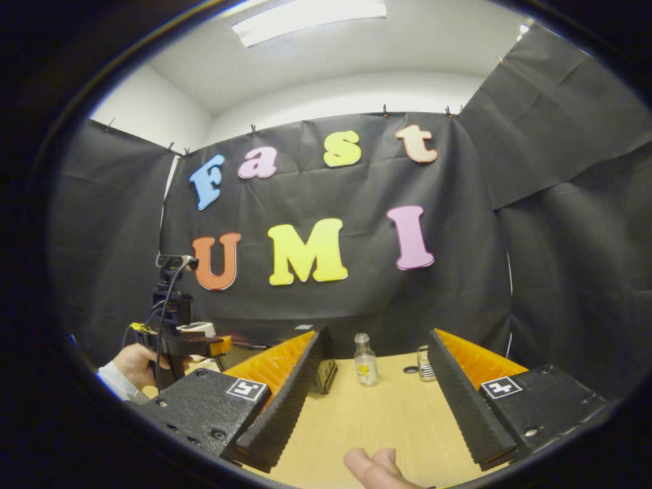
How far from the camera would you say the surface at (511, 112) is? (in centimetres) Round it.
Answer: 50
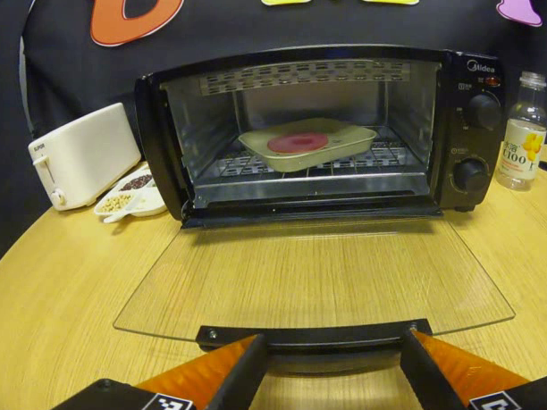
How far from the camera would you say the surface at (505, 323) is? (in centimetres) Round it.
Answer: 14
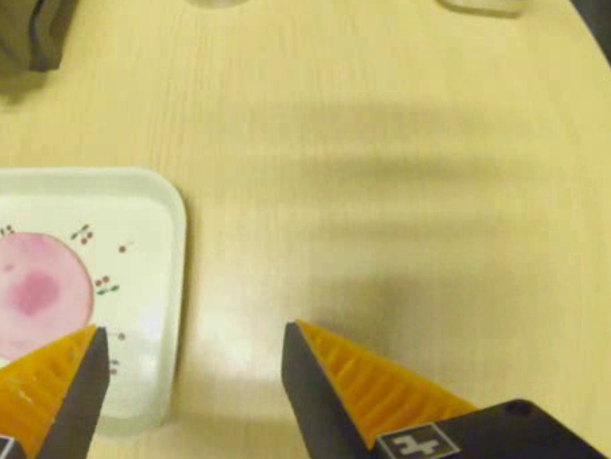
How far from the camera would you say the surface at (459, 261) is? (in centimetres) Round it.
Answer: 21
